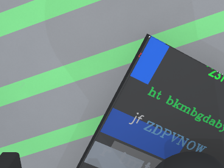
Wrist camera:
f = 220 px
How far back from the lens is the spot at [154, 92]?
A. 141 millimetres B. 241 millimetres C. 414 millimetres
A. 141 millimetres
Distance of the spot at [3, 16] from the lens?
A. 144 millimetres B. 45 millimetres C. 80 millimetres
A. 144 millimetres
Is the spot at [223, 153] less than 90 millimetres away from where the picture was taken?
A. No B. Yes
A. No
